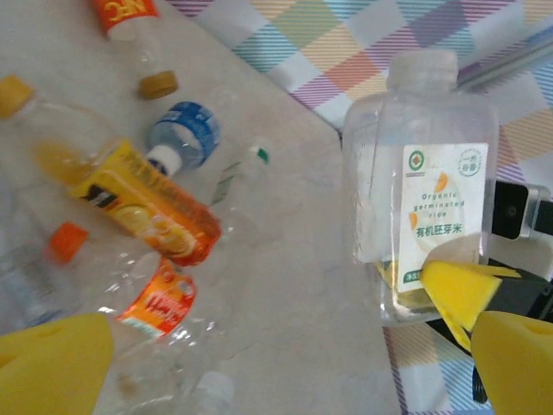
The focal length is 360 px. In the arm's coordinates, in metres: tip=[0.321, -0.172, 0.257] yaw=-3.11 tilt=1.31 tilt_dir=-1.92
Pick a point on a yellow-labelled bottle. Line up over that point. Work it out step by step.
Yellow-labelled bottle: at (147, 216)
Spot straight below the gripper: left of the image
Error right in the image ≈ 0.054 m
Error up in the image ≈ 0.139 m
Image right, in the arm's axes = (cos(yaw), sin(yaw)) = (cos(-3.11), sin(-3.11)) = (-1.000, -0.032)
Image up, in the arm's axes = (-sin(yaw), cos(yaw)) = (0.032, -1.000)
Move = error right · image right + error up · image up = 0.054 · (-1.000, -0.032) + 0.139 · (0.032, -1.000) = (-0.050, -0.141) m
Target = tip + move = (0.321, -0.172) + (-0.050, -0.141) = (0.271, -0.313) m
Distance to move = √((-0.050)² + (-0.141)²) = 0.150 m
Lined up before the move (within 0.02 m)? 0.150 ≥ 0.02, so no
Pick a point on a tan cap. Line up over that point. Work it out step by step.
Tan cap: at (158, 85)
Spot straight below the gripper: left of the image
Error right in the image ≈ 0.029 m
Error up in the image ≈ 0.297 m
Image right, in the arm's axes = (cos(yaw), sin(yaw)) = (cos(-3.11), sin(-3.11)) = (-1.000, -0.032)
Image up, in the arm's axes = (-sin(yaw), cos(yaw)) = (0.032, -1.000)
Move = error right · image right + error up · image up = 0.029 · (-1.000, -0.032) + 0.297 · (0.032, -1.000) = (-0.019, -0.298) m
Target = tip + move = (0.321, -0.172) + (-0.019, -0.298) = (0.302, -0.470) m
Distance to move = √((-0.019)² + (-0.298)²) = 0.299 m
Lined up before the move (within 0.02 m)? 0.299 ≥ 0.02, so no
